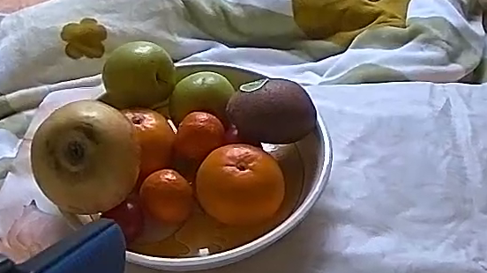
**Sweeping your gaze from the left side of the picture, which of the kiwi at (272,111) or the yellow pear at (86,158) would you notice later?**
the kiwi

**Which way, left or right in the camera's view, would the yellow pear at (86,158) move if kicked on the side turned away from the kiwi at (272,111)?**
right

